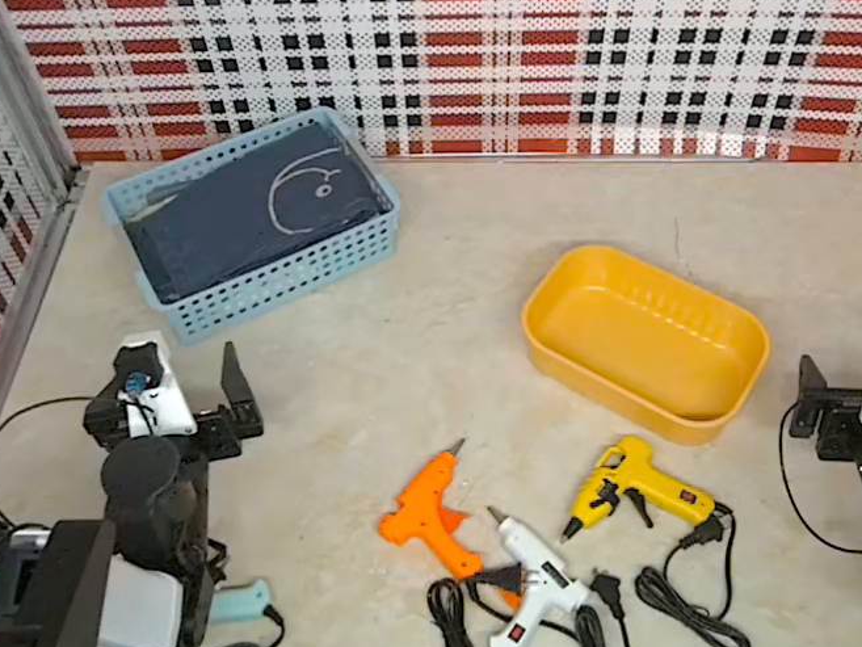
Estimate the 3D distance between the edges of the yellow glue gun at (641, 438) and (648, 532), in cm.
9.3
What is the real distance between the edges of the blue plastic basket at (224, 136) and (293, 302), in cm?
23.2
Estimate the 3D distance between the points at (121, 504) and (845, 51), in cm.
95.0
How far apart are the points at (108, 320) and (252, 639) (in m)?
0.42
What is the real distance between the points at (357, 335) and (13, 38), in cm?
52.9
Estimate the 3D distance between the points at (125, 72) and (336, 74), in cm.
25.8
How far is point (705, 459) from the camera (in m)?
0.98
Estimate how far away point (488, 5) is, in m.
1.11
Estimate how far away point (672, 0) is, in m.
1.11
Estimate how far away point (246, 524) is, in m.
0.93
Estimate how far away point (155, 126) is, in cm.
124.1
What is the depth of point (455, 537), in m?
0.92
